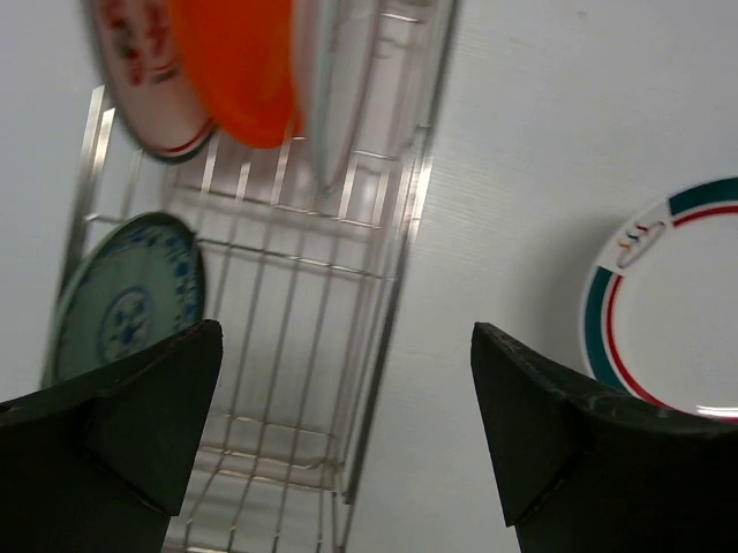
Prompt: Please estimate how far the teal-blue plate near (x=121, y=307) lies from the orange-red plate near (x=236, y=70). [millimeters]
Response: Approx. 161 millimetres.

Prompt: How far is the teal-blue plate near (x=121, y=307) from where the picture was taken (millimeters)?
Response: Approx. 279 millimetres.

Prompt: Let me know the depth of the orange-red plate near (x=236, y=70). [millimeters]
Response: Approx. 270 millimetres.

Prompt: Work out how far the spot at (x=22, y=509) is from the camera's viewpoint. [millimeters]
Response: Approx. 65 millimetres.

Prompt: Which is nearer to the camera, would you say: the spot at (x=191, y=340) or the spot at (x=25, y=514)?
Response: The spot at (x=25, y=514).

